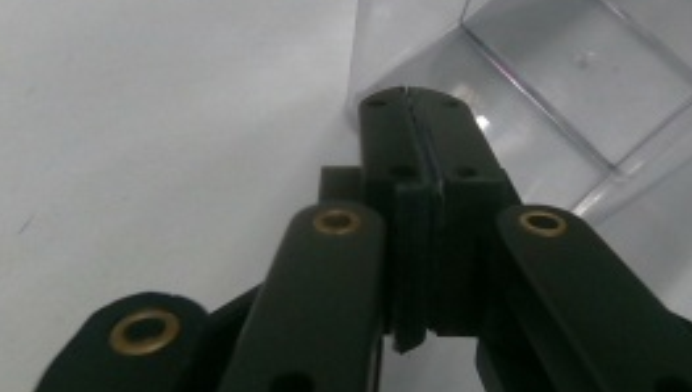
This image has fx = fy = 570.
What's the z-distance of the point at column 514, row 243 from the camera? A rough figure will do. 8 centimetres
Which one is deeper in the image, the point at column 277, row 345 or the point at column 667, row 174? The point at column 667, row 174
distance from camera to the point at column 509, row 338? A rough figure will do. 8 centimetres
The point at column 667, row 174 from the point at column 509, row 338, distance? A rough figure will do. 8 centimetres
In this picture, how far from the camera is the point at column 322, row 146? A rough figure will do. 13 centimetres
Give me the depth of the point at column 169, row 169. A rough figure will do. 13 centimetres
